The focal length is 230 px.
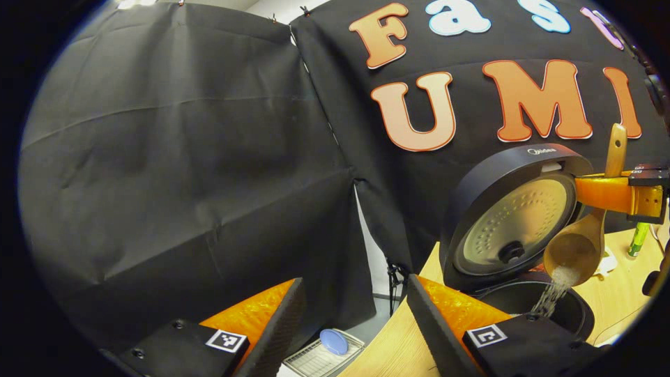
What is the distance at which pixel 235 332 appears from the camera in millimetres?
71

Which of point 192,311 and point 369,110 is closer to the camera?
point 192,311

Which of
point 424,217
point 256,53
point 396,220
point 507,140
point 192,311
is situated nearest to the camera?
point 192,311

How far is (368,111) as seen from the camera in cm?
89.4

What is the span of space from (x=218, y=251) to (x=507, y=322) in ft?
2.008

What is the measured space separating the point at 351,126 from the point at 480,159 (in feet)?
1.858

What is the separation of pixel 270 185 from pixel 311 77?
0.642 meters

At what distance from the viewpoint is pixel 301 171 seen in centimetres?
81.5

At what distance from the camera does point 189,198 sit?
1.577 feet

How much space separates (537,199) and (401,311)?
1.506 ft

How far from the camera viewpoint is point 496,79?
1.551 ft

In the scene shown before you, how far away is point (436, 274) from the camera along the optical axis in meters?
0.559

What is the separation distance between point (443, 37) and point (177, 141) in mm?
898

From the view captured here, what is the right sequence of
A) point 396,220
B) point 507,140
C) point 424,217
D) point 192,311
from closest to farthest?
point 192,311 → point 507,140 → point 424,217 → point 396,220

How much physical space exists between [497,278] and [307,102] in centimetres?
95.6

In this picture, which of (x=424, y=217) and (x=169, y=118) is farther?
(x=424, y=217)

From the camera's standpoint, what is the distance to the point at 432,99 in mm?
663

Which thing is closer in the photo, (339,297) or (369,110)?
(369,110)

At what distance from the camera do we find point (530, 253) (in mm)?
247

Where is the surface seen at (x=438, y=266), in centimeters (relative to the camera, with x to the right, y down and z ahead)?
(31.4, 27.4, 59.5)

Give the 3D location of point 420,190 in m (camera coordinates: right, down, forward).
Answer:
(0.355, 0.010, 0.876)

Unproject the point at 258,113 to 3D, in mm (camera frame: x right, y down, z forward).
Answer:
(-264, -289, 690)

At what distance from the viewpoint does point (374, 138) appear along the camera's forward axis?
37.32 inches
